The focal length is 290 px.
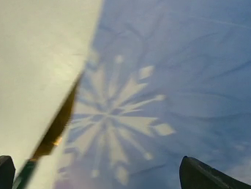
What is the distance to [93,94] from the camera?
281mm

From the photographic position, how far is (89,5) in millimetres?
300

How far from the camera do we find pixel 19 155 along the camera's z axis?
10.63 inches

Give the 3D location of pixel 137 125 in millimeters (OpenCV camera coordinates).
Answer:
(11, 30, 278)

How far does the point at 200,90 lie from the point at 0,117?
198mm

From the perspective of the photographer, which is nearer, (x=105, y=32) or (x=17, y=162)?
(x=17, y=162)

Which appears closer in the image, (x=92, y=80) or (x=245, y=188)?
(x=245, y=188)

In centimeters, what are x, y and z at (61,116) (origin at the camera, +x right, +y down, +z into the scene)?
(-6.2, 2.2, 27.8)

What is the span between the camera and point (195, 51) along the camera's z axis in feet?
0.965

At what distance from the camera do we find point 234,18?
302mm

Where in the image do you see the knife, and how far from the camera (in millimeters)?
(50,138), 274 millimeters

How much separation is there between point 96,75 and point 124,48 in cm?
3.8

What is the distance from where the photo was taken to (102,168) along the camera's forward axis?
269mm

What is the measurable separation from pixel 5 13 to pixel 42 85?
87 mm

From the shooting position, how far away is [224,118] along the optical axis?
28.3 cm

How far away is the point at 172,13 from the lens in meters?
0.300

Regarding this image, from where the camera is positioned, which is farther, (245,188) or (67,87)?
(67,87)

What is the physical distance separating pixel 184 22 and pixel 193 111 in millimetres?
89
